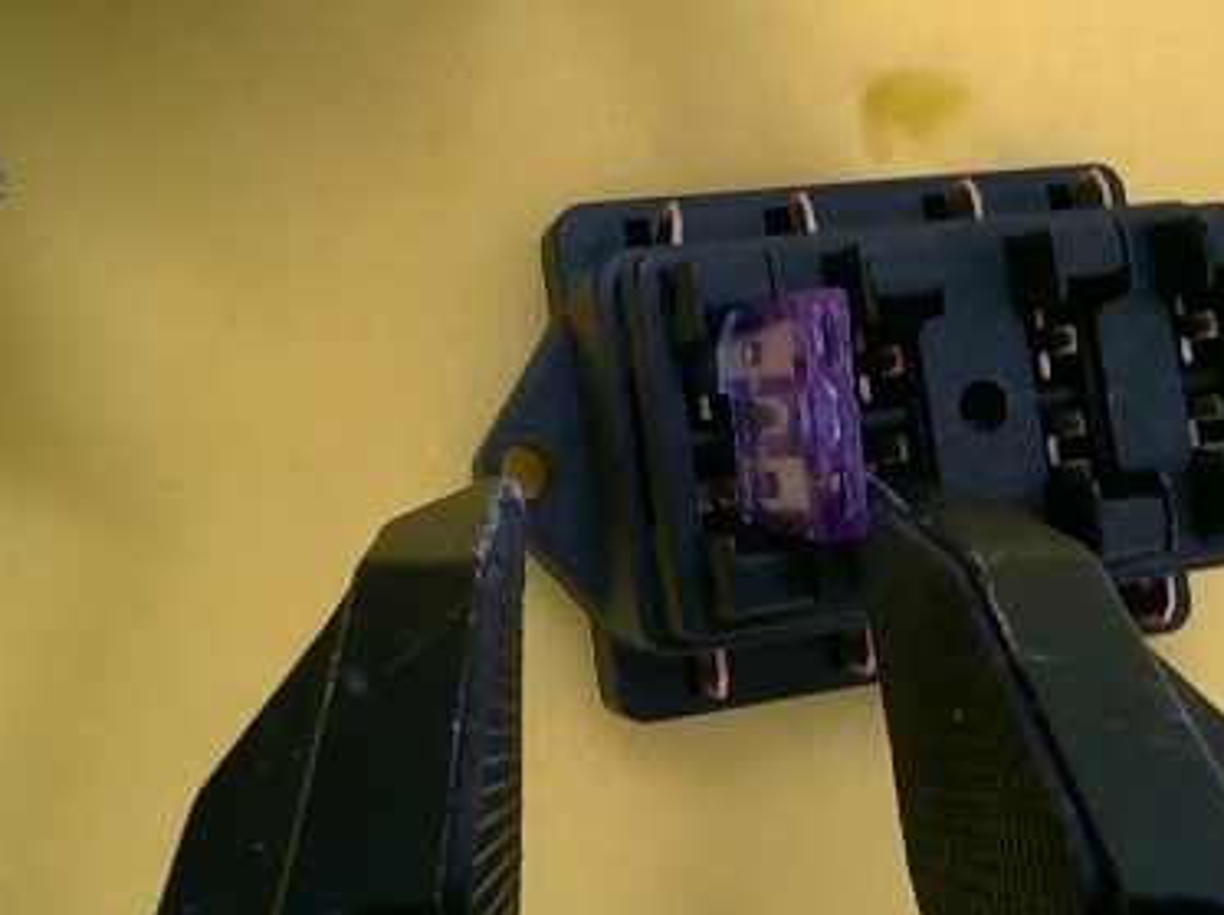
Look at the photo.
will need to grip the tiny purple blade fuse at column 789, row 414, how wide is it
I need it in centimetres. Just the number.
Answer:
1.2
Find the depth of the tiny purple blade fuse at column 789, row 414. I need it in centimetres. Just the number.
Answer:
11.5
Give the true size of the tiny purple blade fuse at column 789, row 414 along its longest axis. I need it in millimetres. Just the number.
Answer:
22
